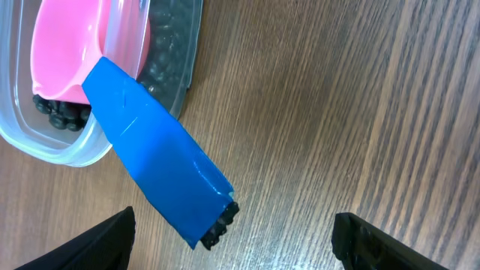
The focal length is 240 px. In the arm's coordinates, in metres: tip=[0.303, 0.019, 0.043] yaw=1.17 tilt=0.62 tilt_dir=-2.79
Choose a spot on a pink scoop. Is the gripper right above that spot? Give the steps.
Pink scoop: pixel (72, 19)
Spot straight below the gripper: (278, 194)
Error right in the image ≈ -0.111 m
Error up in the image ≈ 0.104 m
Image right, in the arm's axes = (cos(yaw), sin(yaw)) = (cos(1.17), sin(1.17)) = (0.390, 0.921)
Image up, in the arm's axes = (-sin(yaw), cos(yaw)) = (-0.921, 0.390)
Move = error right × image right + error up × image up = -0.111 × (0.390, 0.921) + 0.104 × (-0.921, 0.390) = (-0.139, -0.062) m
Goal = tip + move = (0.303, 0.019) + (-0.139, -0.062) = (0.164, -0.043) m
Distance to move = √((-0.139)² + (-0.062)²) = 0.152 m
Lined up (within 0.02 m)? 0.152 ≥ 0.02, so no
